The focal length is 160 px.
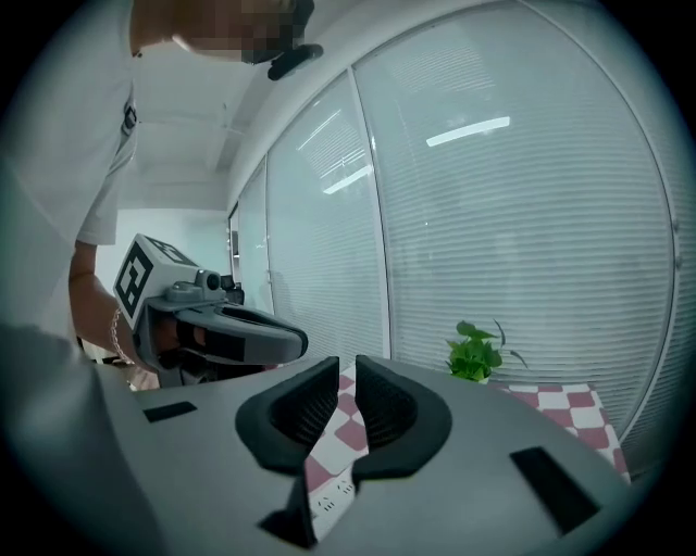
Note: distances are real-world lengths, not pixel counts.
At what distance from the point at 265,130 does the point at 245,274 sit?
1695 millimetres

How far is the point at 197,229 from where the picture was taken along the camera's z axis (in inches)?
88.39

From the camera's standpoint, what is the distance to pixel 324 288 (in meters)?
0.878

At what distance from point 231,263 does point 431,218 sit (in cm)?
326.0

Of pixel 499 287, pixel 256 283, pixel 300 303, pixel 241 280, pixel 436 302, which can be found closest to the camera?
pixel 499 287

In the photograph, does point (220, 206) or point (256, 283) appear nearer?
point (256, 283)

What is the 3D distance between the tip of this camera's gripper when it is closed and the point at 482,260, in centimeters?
51.1

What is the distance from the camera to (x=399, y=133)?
51.1 centimetres

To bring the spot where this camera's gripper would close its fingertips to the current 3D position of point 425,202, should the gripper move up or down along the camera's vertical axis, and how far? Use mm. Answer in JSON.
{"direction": "up", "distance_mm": 299}

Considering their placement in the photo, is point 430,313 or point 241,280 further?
point 241,280

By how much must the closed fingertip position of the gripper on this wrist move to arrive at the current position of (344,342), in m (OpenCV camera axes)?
(-0.014, 0.300, 0.712)

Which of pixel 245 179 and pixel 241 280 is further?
pixel 241 280

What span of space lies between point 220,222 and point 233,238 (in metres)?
0.417

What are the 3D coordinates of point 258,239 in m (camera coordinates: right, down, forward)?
(-0.881, -0.349, 1.475)

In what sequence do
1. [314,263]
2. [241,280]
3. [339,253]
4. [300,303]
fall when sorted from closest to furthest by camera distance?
[339,253] < [314,263] < [300,303] < [241,280]

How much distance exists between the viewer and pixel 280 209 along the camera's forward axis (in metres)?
1.137

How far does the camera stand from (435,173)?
460mm

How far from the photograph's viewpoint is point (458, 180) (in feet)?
1.369

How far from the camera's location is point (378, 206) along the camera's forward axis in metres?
0.604

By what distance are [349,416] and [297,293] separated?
830 millimetres

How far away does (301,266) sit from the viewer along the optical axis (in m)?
0.997

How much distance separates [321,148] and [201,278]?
979mm

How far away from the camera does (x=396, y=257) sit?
0.596m

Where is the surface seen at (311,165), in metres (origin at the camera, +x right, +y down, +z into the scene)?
(-0.217, -0.650, 0.857)

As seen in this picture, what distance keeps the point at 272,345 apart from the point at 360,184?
711 millimetres

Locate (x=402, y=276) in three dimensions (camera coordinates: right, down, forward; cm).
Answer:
(20.1, 0.5, 58.7)

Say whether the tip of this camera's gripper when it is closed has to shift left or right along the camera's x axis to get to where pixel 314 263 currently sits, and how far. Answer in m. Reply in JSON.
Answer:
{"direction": "left", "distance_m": 0.181}
